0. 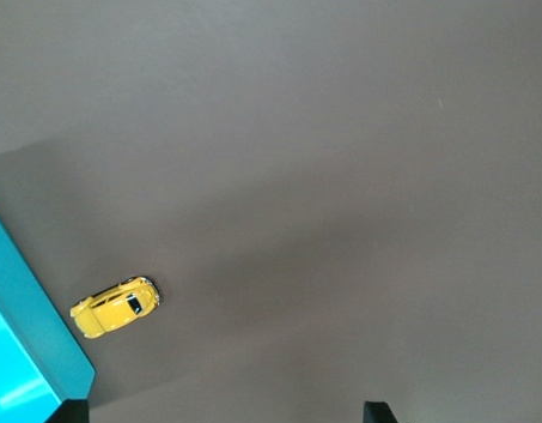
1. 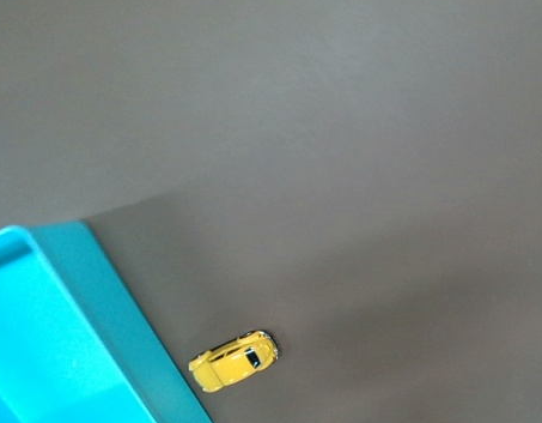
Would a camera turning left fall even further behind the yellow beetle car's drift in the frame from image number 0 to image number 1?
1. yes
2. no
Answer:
1. yes
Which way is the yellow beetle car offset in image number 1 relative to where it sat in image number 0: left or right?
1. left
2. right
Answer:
2. right
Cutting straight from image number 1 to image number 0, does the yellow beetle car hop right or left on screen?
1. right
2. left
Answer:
2. left
